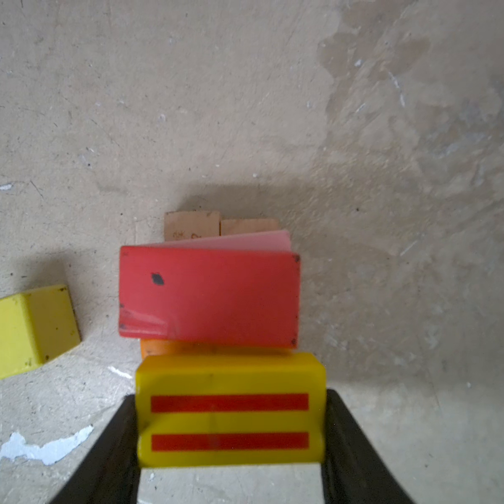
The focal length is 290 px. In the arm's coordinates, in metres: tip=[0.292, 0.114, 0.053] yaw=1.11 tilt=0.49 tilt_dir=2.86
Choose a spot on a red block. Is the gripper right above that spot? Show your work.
Red block: at (209, 296)
Going straight down, the gripper lands at: (219, 413)
Gap right in the picture ≈ -0.003 m
Gap up in the picture ≈ 0.036 m
Picture right, in the arm's axes = (cos(yaw), sin(yaw)) = (cos(1.11), sin(1.11)) = (0.445, 0.896)
Picture up, in the arm's axes = (-sin(yaw), cos(yaw)) = (-0.896, 0.445)
Move = gap right × picture right + gap up × picture up = -0.003 × (0.445, 0.896) + 0.036 × (-0.896, 0.445) = (-0.034, 0.013) m
New position = tip + move = (0.292, 0.114) + (-0.034, 0.013) = (0.258, 0.127) m
Length of the move = √((-0.034)² + 0.013²) = 0.036 m
Lined up (within 0.02 m)? 0.036 ≥ 0.02, so no
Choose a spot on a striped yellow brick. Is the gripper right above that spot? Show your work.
Striped yellow brick: at (229, 410)
Going straight down, the gripper lands at: (219, 413)
Gap right in the picture ≈ 0.004 m
Gap up in the picture ≈ 0.006 m
Picture right, in the arm's axes = (cos(yaw), sin(yaw)) = (cos(1.11), sin(1.11)) = (0.445, 0.896)
Picture up, in the arm's axes = (-sin(yaw), cos(yaw)) = (-0.896, 0.445)
Move = gap right × picture right + gap up × picture up = 0.004 × (0.445, 0.896) + 0.006 × (-0.896, 0.445) = (-0.004, 0.006) m
New position = tip + move = (0.292, 0.114) + (-0.004, 0.006) = (0.288, 0.120) m
Length of the move = √((-0.004)² + 0.006²) = 0.007 m
Lined up (within 0.02 m)? 0.007 < 0.02, so yes
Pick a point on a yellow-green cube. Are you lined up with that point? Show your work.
Yellow-green cube: at (19, 334)
Going straight down, the gripper lands at: (219, 413)
Gap right in the picture ≈ -0.082 m
Gap up in the picture ≈ 0.019 m
Picture right, in the arm's axes = (cos(yaw), sin(yaw)) = (cos(1.11), sin(1.11)) = (0.445, 0.896)
Picture up, in the arm's axes = (-sin(yaw), cos(yaw)) = (-0.896, 0.445)
Move = gap right × picture right + gap up × picture up = -0.082 × (0.445, 0.896) + 0.019 × (-0.896, 0.445) = (-0.054, -0.065) m
New position = tip + move = (0.292, 0.114) + (-0.054, -0.065) = (0.238, 0.049) m
Length of the move = √((-0.054)² + (-0.065)²) = 0.085 m
Lined up (within 0.02 m)? 0.085 ≥ 0.02, so no
